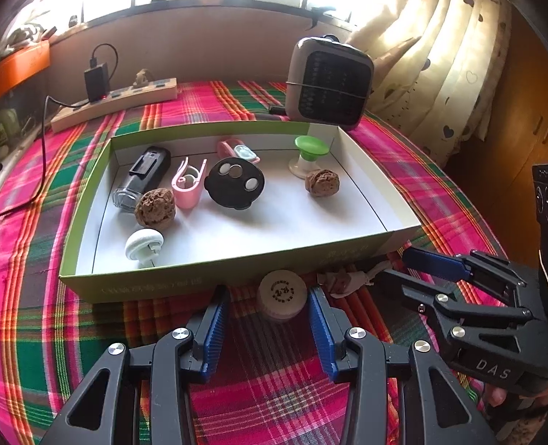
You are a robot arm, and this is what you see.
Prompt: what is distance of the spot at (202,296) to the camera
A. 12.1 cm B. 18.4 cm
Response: A

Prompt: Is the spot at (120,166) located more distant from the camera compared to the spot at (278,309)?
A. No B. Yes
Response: B

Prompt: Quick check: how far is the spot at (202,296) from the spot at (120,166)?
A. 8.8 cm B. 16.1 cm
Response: B

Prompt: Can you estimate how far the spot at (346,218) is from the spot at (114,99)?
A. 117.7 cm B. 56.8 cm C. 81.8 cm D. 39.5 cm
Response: D

